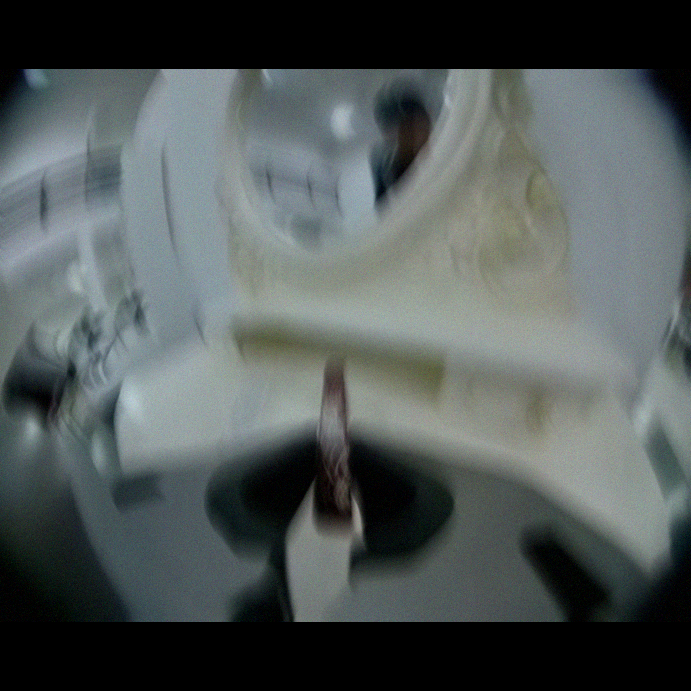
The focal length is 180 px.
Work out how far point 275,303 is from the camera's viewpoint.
14.6 inches

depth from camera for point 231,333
13.5 inches

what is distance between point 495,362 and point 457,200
7.4 inches

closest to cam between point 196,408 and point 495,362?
Point 495,362

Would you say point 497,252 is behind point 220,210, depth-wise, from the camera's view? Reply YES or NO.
NO

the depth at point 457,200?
6.1 inches

